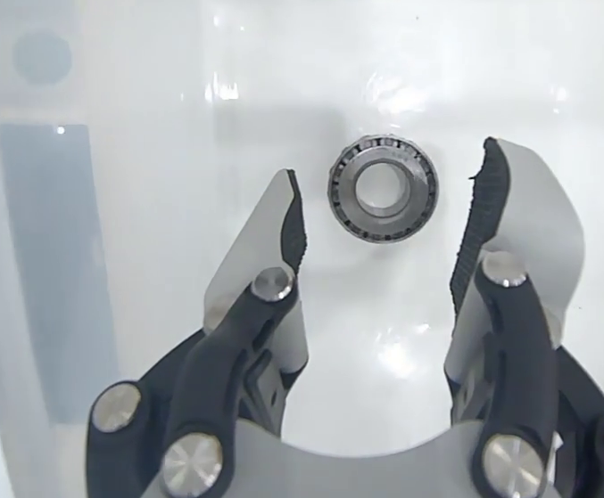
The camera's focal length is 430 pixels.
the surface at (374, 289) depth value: 17.1 cm
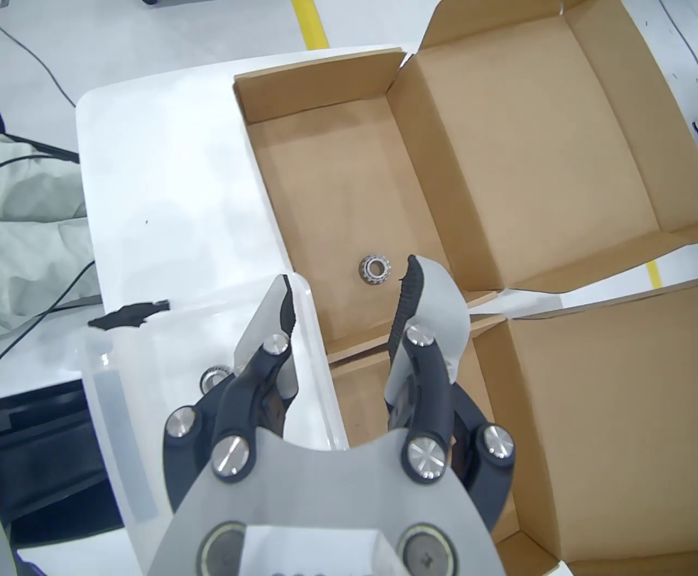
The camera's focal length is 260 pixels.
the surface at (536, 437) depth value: 27.1 cm
